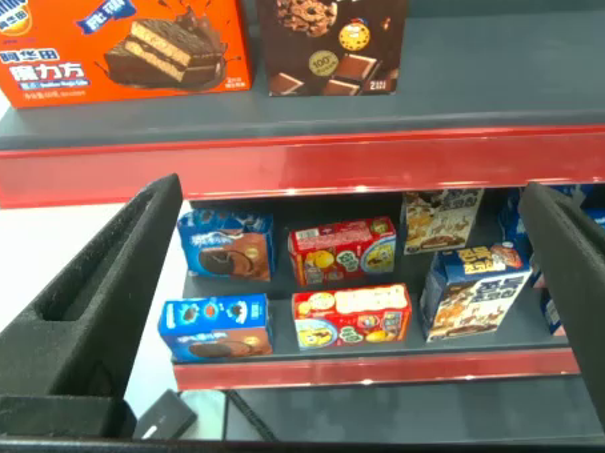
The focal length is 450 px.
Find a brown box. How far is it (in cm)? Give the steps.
Pixel: (332, 15)
Edge pixels: (261, 34), (401, 34)
Size in the image = 401 - 261 = 140 px
Physical size ≈ 8.3 cm
Distance = focal length × physical size / size in the image = 450 × 8.3 / 140 = 26.7 cm
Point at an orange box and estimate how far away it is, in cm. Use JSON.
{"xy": [80, 37], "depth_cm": 27.2}
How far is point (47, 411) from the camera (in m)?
0.064
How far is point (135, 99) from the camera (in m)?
0.304
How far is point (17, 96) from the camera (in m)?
0.297
